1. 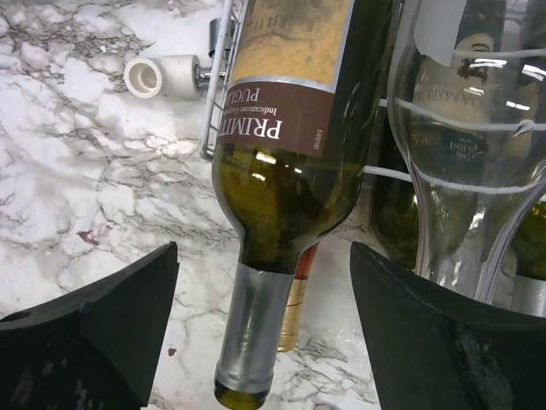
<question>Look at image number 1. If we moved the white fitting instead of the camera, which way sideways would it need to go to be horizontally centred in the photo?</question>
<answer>right</answer>
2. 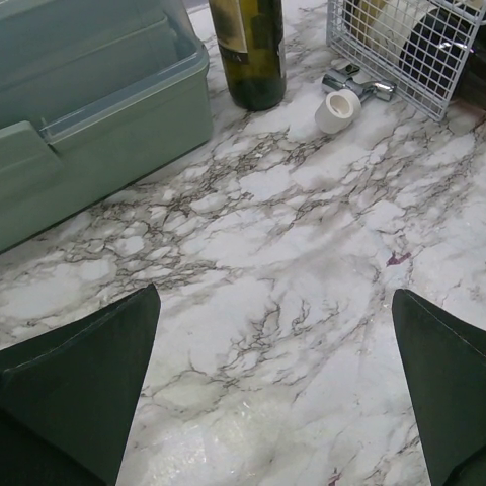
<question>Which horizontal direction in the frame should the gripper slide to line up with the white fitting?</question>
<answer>right</answer>
